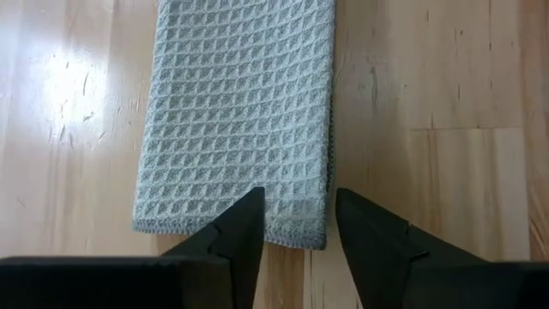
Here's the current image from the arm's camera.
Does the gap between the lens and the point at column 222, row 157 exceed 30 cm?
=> Nope.
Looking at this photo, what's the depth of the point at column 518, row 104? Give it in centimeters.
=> Roughly 11.2 cm.
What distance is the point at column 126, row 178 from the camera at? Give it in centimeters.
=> Roughly 16.8 cm.
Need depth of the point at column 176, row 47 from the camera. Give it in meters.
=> Roughly 0.151 m.
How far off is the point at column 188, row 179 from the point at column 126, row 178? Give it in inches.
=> Roughly 2.2 in.
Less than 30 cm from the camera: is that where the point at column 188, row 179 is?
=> Yep.
